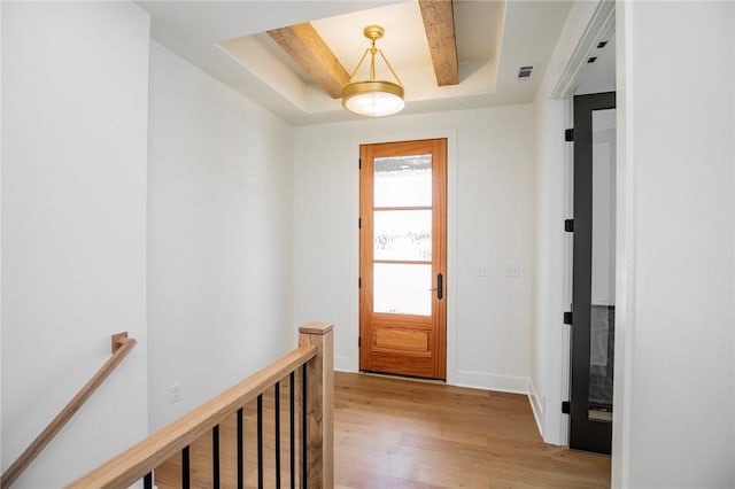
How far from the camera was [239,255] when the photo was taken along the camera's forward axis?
3113 millimetres

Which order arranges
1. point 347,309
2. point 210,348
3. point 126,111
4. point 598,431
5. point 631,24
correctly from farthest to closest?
point 347,309
point 210,348
point 598,431
point 126,111
point 631,24

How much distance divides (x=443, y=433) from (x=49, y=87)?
3.00m

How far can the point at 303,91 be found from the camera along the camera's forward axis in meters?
3.52

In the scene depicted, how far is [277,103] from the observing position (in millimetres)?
3316

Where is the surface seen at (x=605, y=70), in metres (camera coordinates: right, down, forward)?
(1.54, -1.12, 2.29)

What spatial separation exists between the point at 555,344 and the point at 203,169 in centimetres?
284

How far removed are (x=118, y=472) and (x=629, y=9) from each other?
1865mm

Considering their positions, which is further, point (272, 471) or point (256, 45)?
point (256, 45)

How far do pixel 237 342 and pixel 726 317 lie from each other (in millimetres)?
3050

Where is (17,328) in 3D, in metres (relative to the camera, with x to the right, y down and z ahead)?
(-1.39, 0.34, 1.41)

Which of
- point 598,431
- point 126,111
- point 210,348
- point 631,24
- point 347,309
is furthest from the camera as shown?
point 347,309

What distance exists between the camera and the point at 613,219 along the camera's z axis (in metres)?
2.31

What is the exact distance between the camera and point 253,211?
130 inches

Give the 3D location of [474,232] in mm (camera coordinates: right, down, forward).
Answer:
(1035, -116, 3420)

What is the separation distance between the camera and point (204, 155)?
269 centimetres

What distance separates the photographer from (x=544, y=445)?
242 cm

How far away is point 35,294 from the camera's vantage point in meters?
1.47

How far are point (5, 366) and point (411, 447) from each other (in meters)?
2.18

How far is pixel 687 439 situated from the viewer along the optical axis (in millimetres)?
1040

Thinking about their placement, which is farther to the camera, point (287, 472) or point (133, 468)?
point (287, 472)

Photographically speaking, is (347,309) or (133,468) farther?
(347,309)

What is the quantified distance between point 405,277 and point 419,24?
86.8 inches
